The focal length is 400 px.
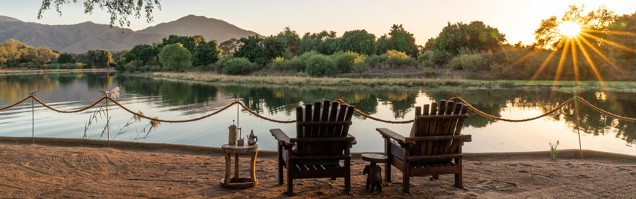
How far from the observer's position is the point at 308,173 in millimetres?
4625

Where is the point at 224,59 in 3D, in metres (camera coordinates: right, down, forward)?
(-15.72, -6.63, 67.06)

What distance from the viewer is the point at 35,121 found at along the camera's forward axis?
14.2 metres

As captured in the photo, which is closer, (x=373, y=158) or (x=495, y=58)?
(x=373, y=158)

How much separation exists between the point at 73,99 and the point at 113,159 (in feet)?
69.2

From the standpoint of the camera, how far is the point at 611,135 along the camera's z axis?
1060 cm

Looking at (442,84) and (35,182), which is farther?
(442,84)

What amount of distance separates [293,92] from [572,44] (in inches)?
1195

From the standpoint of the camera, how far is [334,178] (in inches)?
215

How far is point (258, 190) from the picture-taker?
4.89m

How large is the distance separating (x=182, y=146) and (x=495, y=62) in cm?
4143

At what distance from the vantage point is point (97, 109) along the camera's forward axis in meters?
17.8

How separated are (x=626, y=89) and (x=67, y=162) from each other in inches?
1263

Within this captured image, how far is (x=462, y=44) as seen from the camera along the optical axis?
52.2 metres

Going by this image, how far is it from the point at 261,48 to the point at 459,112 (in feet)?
197

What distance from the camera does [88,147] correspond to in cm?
796

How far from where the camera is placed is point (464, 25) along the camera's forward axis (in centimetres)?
5412

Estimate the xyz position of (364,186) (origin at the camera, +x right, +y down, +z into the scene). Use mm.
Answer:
(586, 1102, 5078)

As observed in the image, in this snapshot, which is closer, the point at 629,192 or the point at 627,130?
the point at 629,192

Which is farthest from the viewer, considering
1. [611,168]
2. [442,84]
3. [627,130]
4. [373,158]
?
[442,84]

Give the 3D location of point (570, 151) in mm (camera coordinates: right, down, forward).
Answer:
(4487, 928, 7125)

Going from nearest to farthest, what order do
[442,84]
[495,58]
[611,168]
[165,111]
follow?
[611,168] < [165,111] < [442,84] < [495,58]

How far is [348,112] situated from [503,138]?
25.0 ft
